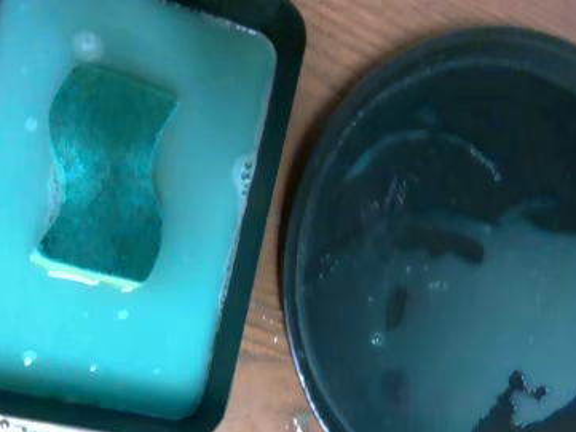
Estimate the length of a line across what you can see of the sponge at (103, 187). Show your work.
True span ≈ 11.1 cm
Edges: (94, 268), (116, 72)
Span in pixels = √((116 - 94)² + (268 - 72)²) = 197 px
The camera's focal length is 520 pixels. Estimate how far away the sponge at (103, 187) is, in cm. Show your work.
Depth = focal length · true span / span in pixels = 520 · 11.1 / 197 = 29.3 cm
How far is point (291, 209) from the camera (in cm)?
33.7
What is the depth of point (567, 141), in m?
0.40
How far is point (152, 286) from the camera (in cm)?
31.7
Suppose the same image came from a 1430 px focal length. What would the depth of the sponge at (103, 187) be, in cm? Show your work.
Depth = focal length · true span / span in pixels = 1430 · 11.1 / 197 = 80.6 cm
